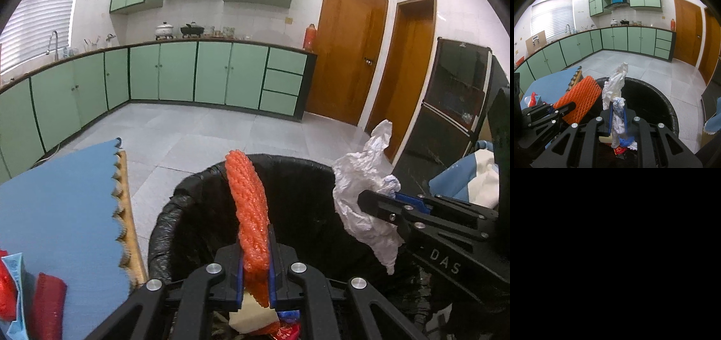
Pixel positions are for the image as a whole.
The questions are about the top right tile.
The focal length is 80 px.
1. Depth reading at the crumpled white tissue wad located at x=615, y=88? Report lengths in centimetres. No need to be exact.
About 12cm
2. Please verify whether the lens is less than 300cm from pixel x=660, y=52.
Yes
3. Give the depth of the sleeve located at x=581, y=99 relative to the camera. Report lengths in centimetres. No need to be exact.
About 16cm
